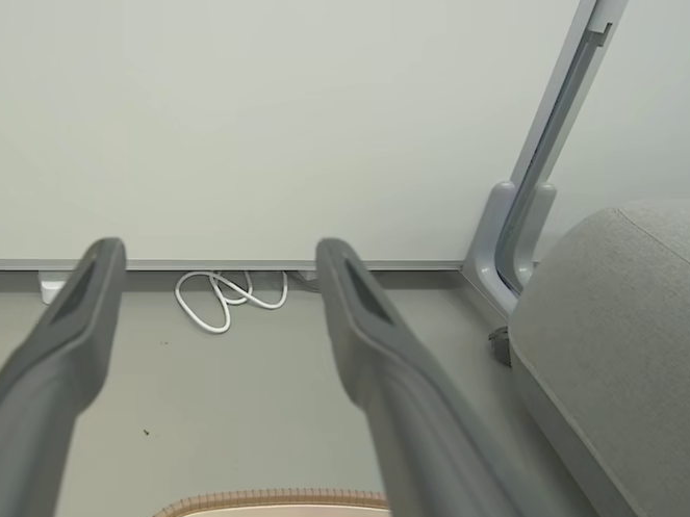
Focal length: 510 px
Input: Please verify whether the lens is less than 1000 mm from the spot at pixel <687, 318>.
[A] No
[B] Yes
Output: B
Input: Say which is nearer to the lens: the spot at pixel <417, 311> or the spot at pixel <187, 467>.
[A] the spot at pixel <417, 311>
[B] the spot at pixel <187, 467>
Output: B
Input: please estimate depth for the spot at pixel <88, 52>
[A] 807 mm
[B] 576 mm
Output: B
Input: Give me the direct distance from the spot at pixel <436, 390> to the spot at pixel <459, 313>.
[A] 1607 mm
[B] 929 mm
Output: B
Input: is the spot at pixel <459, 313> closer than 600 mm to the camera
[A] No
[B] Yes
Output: A
